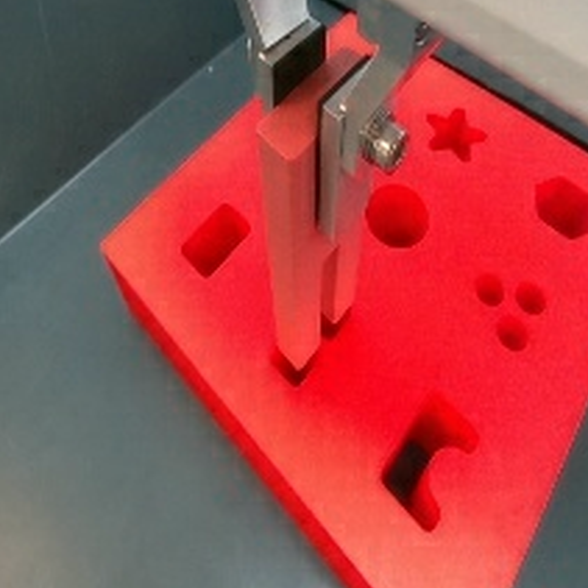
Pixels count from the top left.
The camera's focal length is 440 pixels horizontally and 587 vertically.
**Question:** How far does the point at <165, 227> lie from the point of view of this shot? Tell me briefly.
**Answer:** Around 244 mm.

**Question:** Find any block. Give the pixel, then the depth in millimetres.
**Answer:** <544, 383>, 199 mm

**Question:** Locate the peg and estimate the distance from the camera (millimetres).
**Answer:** <302, 257>, 150 mm

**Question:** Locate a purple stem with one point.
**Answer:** I don't see any purple stem in this image.

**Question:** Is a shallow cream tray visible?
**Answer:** no

